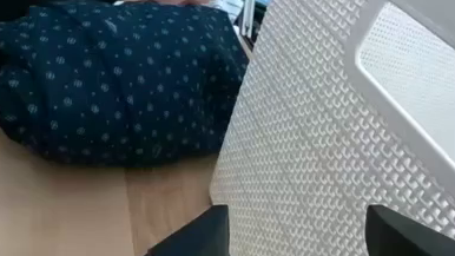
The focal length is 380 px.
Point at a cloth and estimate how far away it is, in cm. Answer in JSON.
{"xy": [105, 80], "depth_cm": 22.8}
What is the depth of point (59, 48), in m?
0.219
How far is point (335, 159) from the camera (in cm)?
16.6
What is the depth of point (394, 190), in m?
0.140
